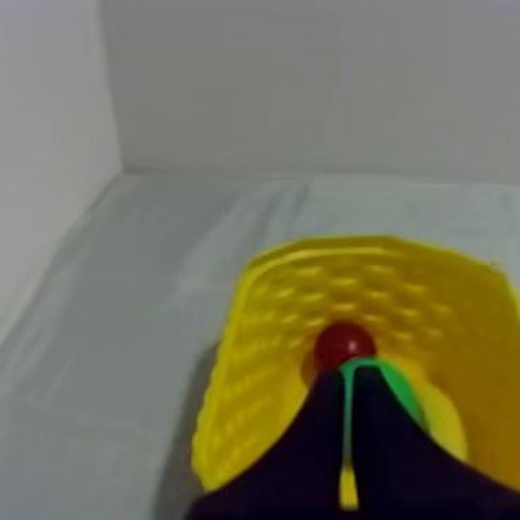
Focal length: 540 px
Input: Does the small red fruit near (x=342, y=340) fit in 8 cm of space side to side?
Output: yes
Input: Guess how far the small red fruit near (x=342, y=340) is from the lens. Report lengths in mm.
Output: 411 mm
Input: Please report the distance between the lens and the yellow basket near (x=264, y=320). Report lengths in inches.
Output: 15.5 in
